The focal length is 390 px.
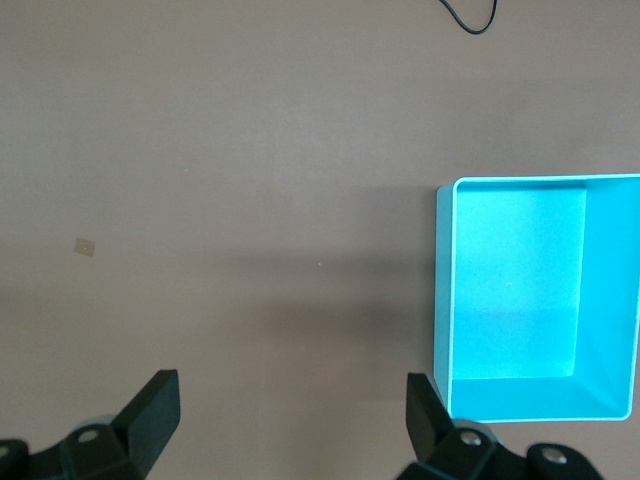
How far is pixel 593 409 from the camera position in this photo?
1.693 feet

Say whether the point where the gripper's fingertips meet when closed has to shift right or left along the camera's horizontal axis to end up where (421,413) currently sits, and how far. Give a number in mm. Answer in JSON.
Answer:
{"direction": "right", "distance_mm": 43}

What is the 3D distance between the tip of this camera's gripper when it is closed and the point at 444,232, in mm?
401

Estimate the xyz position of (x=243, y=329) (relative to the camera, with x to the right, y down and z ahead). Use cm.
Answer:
(-12.1, 13.5, 59.3)

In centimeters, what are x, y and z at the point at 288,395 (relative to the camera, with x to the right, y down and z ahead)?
(-5.3, 24.2, 60.7)

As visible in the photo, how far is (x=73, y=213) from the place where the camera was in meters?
0.57

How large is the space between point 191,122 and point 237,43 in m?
0.13

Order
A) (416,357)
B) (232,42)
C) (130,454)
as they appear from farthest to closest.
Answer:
(416,357), (232,42), (130,454)

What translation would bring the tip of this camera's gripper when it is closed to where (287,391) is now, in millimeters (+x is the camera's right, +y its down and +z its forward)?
(-44, 176, 442)

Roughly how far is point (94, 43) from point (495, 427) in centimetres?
83.5

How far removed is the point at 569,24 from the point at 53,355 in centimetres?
90.9

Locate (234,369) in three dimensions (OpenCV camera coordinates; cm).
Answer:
(-13.7, 19.9, 60.2)

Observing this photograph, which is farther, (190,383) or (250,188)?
(190,383)

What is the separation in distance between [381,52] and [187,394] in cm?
59.1

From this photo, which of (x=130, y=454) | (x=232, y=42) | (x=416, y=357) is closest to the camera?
(x=130, y=454)

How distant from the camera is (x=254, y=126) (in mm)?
556

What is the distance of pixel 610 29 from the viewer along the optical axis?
0.54 metres

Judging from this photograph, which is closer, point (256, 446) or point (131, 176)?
point (131, 176)

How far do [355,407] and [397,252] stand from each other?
0.26 metres

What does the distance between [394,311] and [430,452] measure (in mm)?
484

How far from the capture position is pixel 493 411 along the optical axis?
0.52 meters

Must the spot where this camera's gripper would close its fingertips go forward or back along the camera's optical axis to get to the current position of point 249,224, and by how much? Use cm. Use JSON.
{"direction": "forward", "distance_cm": 41.0}

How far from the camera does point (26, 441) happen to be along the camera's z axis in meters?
0.62

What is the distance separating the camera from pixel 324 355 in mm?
599

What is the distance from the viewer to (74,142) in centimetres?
55.9

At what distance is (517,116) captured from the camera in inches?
21.78
